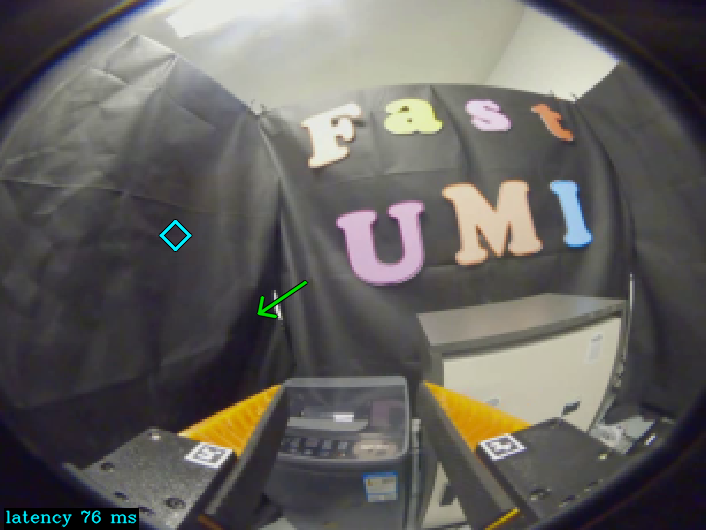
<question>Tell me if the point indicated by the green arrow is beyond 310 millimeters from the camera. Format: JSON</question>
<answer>{"result": true}</answer>
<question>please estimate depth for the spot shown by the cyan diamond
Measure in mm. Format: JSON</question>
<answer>{"result_mm": 485}</answer>
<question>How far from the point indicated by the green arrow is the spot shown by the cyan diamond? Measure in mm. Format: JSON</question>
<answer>{"result_mm": 369}</answer>
